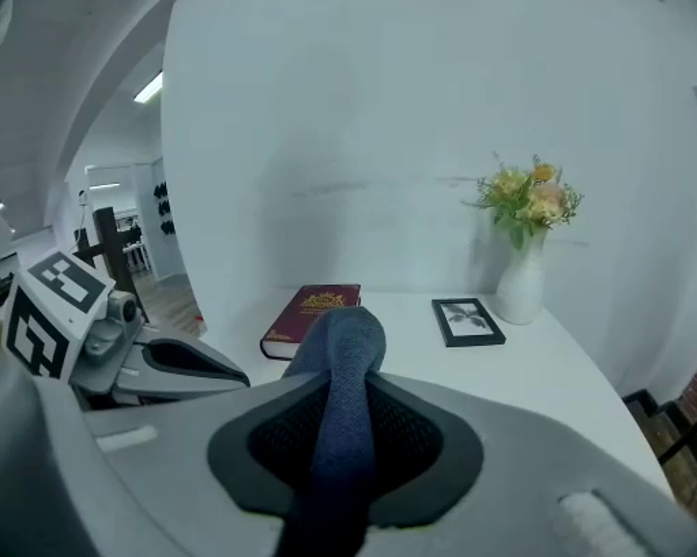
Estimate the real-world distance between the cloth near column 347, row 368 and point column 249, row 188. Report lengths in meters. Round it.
0.61 meters
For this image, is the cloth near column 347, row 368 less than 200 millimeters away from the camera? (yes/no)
yes
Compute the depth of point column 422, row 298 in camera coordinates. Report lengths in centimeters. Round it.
50 centimeters
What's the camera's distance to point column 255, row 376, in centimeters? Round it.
31 centimeters
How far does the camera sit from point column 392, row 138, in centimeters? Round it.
41 centimeters
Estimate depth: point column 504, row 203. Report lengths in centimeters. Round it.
29 centimeters
